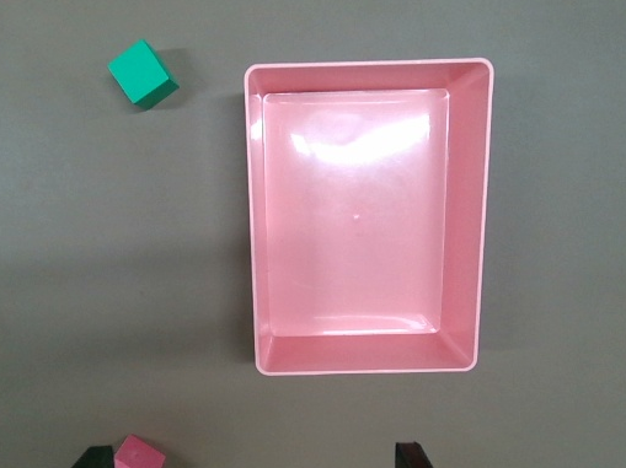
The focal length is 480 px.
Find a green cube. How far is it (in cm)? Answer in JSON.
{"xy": [140, 73], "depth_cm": 50.5}
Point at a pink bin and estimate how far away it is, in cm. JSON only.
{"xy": [370, 151], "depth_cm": 56.5}
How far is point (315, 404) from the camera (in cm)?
63.4
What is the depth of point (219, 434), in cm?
64.6
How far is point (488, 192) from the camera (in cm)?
57.3
